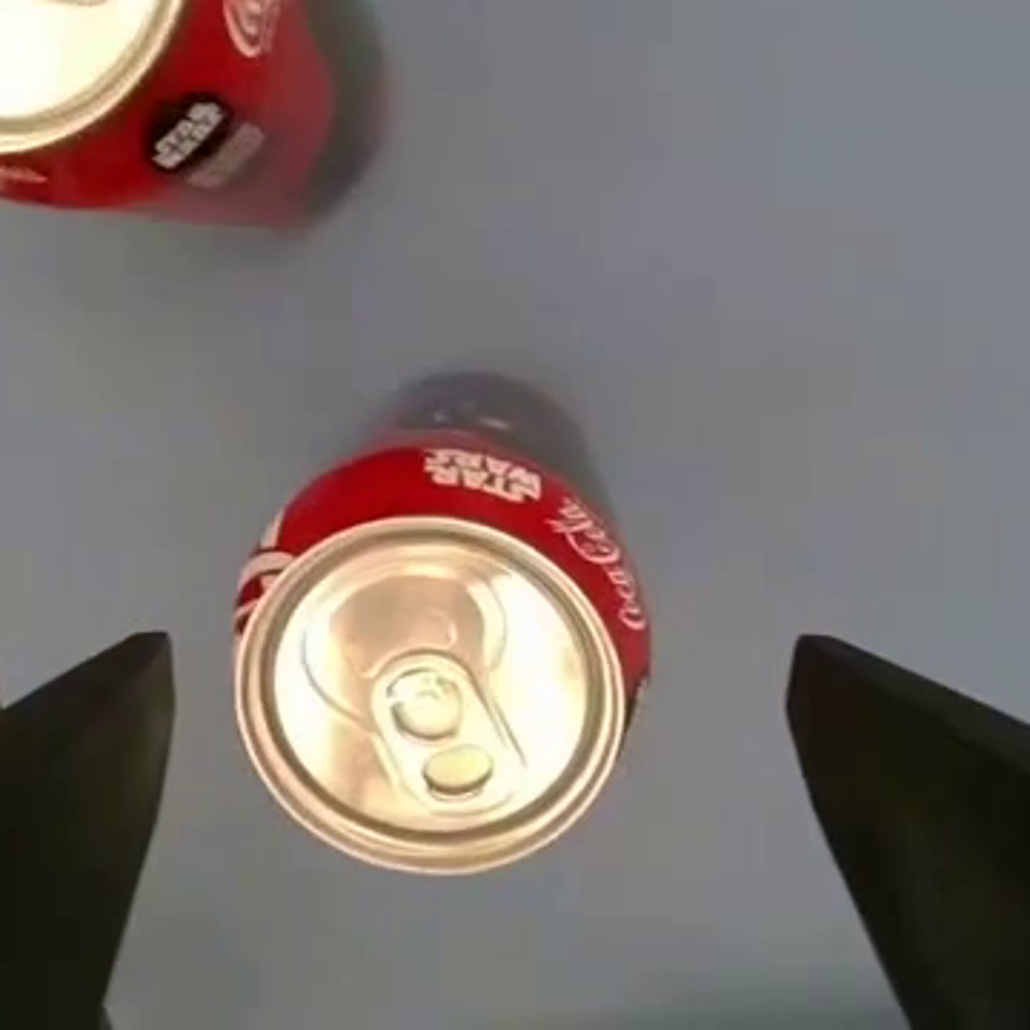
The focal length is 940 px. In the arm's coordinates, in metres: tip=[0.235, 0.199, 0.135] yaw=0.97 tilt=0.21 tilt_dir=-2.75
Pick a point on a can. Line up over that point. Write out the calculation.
Can: pixel (178, 110)
Going straight down, the gripper lands at: (540, 472)
Gap right in the image ≈ -0.045 m
Gap up in the image ≈ 0.067 m
Image right, in the arm's axes = (cos(yaw), sin(yaw)) = (cos(0.97), sin(0.97)) = (0.565, 0.825)
Image up, in the arm's axes = (-sin(yaw), cos(yaw)) = (-0.825, 0.565)
Move = gap right · image right + gap up · image up = -0.045 · (0.565, 0.825) + 0.067 · (-0.825, 0.565) = (-0.081, 0.001) m
New position = tip + move = (0.235, 0.199) + (-0.081, 0.001) = (0.154, 0.200) m
Length of the move = √((-0.081)² + 0.001²) = 0.081 m
Lined up already (within 0.02 m)? 0.081 ≥ 0.02, so no
